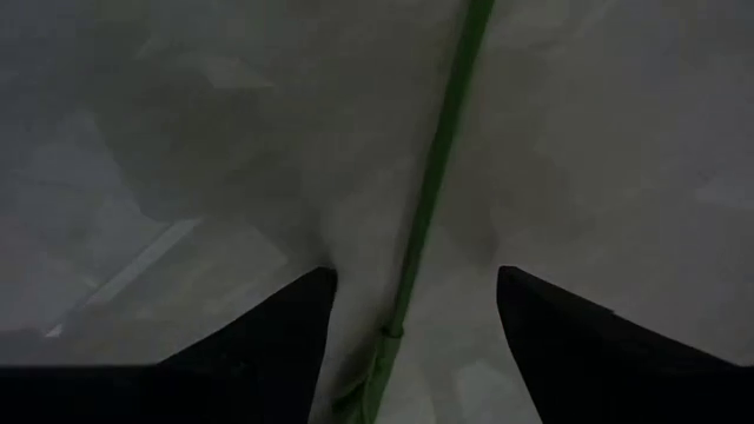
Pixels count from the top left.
how far do I still have to push forward to be even with the green stem at (430, 201)
Use inches. Tell me briefly.
Answer: Approximately 0.2 inches.
Seen from my wrist camera, is the green stem at (430, 201) above or below my line, and how far? Use inches. Tell me briefly.
Answer: Approximately 0.9 inches up.
